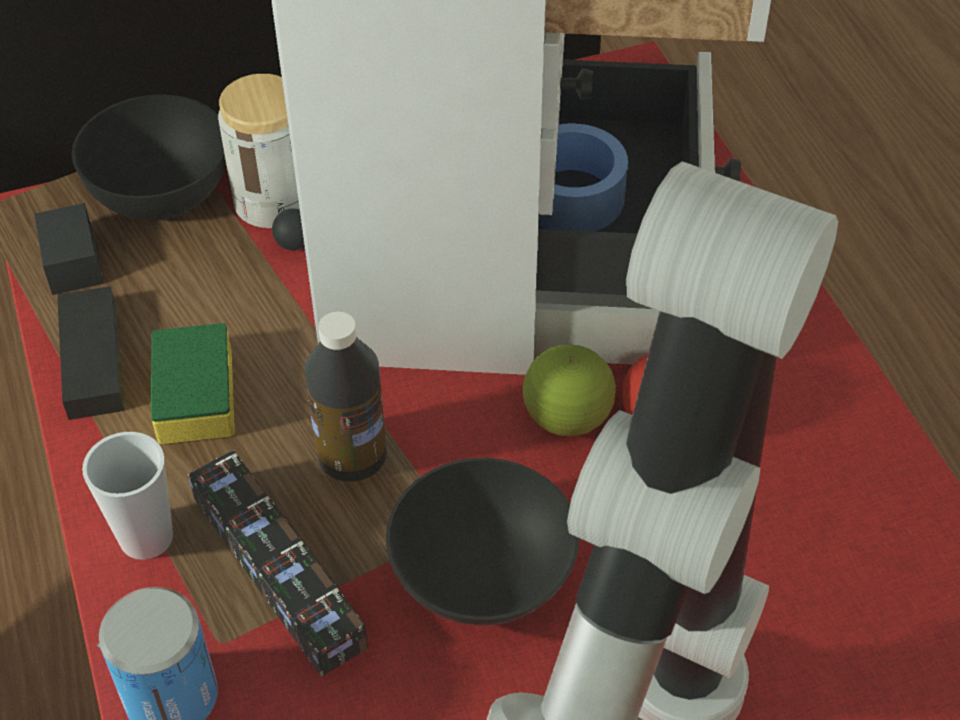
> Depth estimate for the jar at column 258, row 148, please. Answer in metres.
1.46 metres
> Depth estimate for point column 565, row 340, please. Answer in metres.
1.40 metres
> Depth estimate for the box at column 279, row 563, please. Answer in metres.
1.24 metres
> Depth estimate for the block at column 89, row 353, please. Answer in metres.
1.40 metres
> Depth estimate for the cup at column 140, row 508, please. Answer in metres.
1.22 metres
